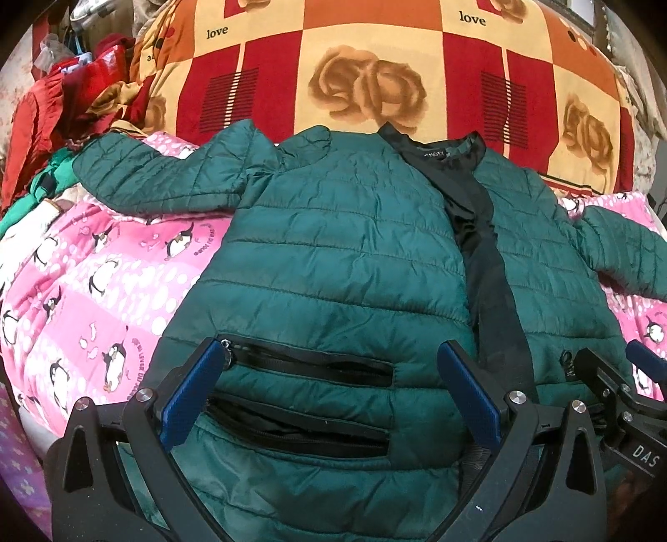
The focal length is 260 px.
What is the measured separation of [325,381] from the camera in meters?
0.139

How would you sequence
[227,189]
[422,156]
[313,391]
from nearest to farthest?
[313,391] < [227,189] < [422,156]

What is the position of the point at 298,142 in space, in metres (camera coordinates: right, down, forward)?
(-0.047, -0.192, 0.343)

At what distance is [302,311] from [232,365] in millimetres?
58

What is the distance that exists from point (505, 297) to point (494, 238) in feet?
0.259

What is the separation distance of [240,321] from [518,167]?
18.60 inches

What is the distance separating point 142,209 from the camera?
0.252m

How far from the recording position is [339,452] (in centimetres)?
11.1

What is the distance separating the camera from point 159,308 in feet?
0.600

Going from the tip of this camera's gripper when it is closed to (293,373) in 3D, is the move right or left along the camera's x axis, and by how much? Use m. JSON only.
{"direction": "left", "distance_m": 0.022}

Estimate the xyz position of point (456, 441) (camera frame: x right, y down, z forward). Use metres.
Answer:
(0.070, 0.094, 0.108)

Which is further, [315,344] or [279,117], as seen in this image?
[279,117]

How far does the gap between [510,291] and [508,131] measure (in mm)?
361

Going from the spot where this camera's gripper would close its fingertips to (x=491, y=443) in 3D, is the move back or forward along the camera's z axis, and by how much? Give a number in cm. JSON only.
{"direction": "back", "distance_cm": 7.5}

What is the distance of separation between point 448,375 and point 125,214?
1.307 ft

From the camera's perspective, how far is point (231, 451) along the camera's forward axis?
0.354 feet

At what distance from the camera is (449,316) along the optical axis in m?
0.167

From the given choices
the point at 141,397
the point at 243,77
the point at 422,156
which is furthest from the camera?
the point at 243,77

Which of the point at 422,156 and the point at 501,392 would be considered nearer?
the point at 501,392

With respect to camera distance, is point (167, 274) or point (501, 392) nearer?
point (501, 392)

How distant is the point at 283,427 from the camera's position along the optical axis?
12.2 cm

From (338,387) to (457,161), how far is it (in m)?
0.355

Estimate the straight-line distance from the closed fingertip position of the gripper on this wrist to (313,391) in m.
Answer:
0.034

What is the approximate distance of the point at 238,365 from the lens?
5.71 inches

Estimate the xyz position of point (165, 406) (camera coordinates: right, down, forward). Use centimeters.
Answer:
(-5.2, 4.2, 6.1)

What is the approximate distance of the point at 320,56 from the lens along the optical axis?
0.341 m

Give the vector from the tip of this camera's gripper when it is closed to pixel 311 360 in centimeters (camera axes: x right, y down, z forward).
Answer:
(-1.1, 1.7, 1.7)
